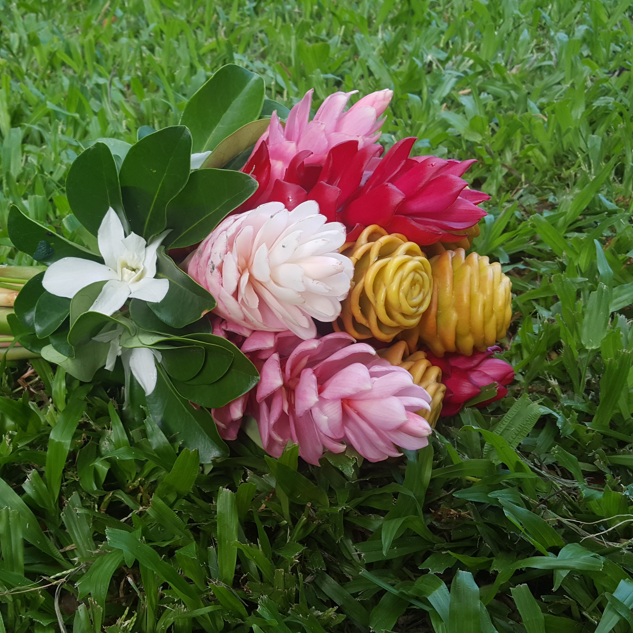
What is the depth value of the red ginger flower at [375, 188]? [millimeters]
Looks like 491 millimeters.
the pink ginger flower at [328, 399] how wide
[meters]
Around 0.077 meters across.
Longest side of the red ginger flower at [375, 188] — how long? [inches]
It's 5.9 inches long.
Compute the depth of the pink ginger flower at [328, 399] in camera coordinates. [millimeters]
458 millimeters.
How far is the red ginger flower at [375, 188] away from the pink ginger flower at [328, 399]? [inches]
I get 5.3 inches.
